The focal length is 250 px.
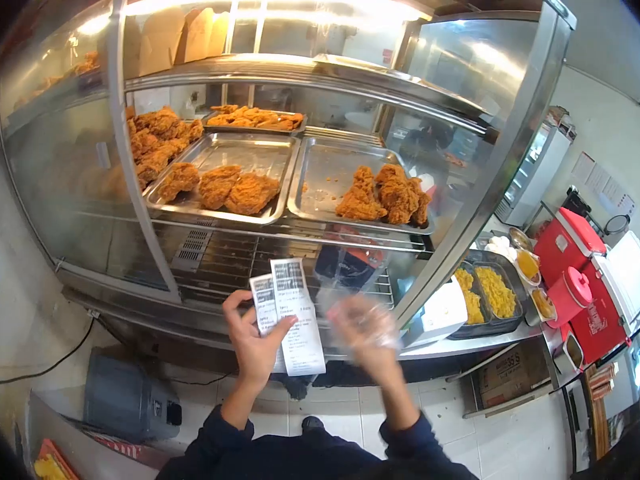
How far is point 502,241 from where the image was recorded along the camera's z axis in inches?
41.11

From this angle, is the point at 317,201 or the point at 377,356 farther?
the point at 317,201

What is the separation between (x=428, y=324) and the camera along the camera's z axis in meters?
0.543

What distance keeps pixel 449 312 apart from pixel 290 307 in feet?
1.490

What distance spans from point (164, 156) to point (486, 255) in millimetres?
1226

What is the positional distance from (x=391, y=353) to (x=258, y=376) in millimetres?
178

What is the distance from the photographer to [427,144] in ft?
4.123

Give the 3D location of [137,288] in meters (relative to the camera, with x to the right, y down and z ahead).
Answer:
(-0.402, 0.104, 0.425)

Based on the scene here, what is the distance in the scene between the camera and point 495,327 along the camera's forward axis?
700mm

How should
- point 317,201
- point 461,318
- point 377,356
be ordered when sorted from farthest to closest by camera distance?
point 461,318 → point 317,201 → point 377,356

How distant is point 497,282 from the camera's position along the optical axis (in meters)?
0.801

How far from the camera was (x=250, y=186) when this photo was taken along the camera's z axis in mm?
387

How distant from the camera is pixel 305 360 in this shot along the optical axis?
0.325 meters

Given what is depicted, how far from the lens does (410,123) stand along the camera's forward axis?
173.6cm

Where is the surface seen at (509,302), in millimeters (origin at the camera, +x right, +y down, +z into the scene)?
(752, 250, 749)

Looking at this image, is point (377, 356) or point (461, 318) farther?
point (461, 318)

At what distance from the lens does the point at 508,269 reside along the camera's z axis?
2.854ft

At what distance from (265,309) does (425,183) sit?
72.2cm

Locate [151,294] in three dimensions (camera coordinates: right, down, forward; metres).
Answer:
(-0.365, 0.115, 0.435)

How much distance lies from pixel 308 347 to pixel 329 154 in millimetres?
445

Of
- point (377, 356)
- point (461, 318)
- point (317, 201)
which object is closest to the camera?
point (377, 356)

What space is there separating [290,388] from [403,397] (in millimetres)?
884
